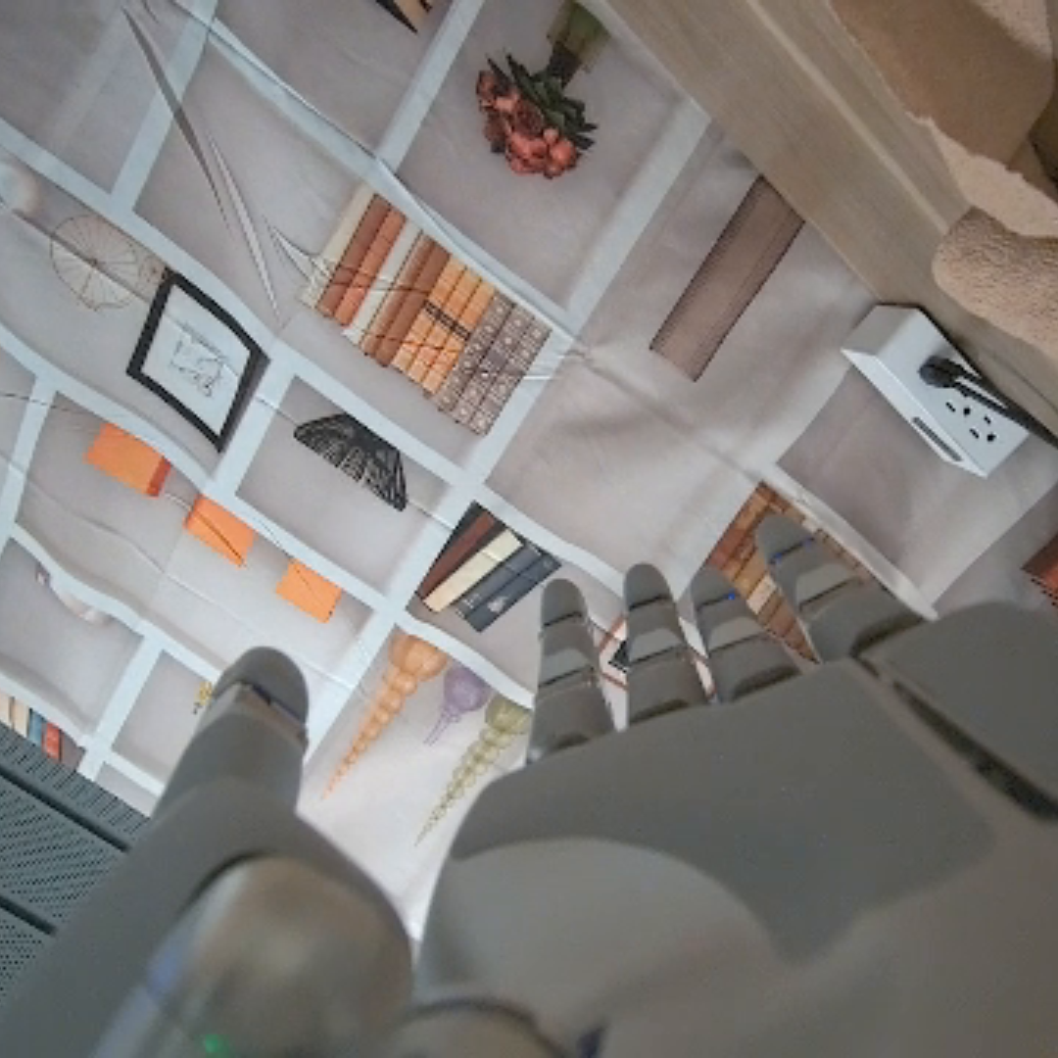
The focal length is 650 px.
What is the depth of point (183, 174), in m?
0.537
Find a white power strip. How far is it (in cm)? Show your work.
Location: (894, 342)
Edge pixels: (867, 316), (1002, 459)
Size in the image = sqrt((1002 - 867)**2 + (459 - 316)**2) = 197 px
True size ~ 15.2 cm
Distance = focal length * true size / size in the image = 650 * 15.2 / 197 = 50.2 cm
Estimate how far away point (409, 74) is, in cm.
51.2
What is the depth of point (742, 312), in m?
0.561
